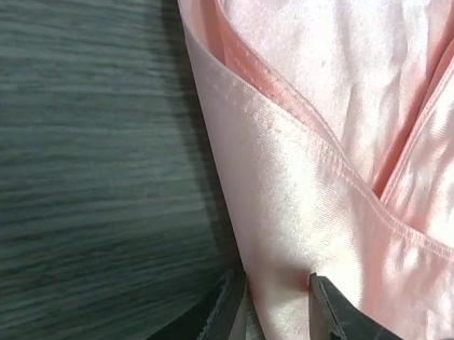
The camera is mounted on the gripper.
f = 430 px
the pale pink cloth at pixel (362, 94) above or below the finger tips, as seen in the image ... above
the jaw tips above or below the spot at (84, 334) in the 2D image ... above
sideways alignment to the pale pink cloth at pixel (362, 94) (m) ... 0.036 right
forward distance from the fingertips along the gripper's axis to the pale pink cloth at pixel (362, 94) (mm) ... 75
